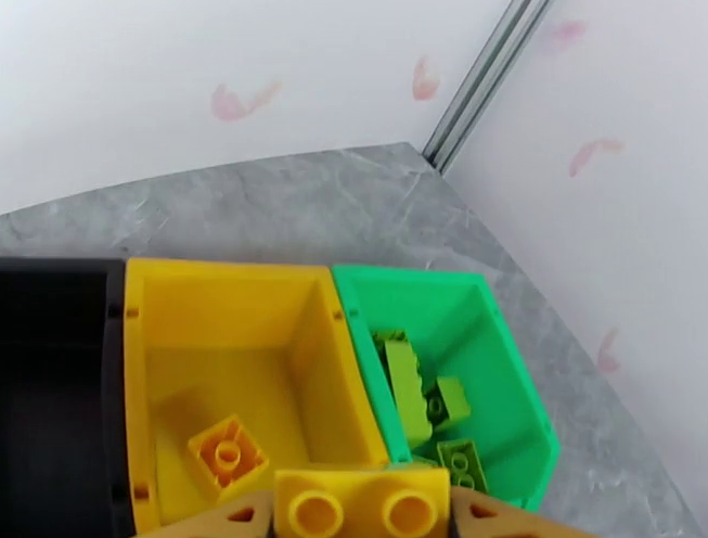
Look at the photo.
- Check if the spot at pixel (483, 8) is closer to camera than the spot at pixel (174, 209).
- No.
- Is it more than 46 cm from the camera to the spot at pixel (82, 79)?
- No.
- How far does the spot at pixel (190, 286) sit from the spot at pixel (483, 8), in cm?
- 43.1 cm.
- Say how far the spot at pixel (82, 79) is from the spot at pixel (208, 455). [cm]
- 26.4 cm.
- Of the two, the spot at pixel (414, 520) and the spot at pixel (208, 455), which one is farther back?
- The spot at pixel (208, 455).
